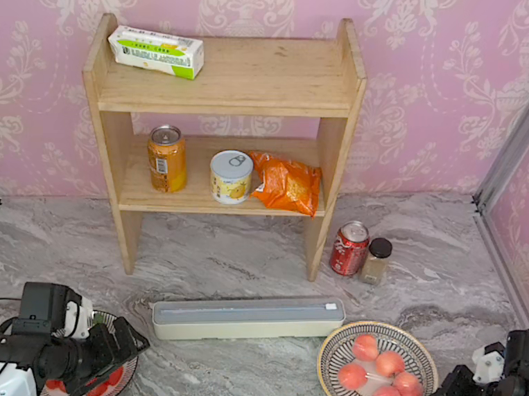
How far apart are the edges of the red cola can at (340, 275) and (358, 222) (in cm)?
12.2
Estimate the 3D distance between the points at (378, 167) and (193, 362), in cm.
62.6
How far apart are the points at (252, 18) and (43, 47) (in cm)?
39.2
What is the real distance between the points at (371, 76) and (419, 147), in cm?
23.1
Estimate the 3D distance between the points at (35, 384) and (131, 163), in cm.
52.6
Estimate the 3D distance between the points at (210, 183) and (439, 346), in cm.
53.9
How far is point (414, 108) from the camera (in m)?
1.068
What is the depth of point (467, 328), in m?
1.010
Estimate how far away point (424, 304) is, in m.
1.047
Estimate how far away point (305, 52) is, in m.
0.852
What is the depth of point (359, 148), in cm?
115.1
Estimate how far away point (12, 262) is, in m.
1.119
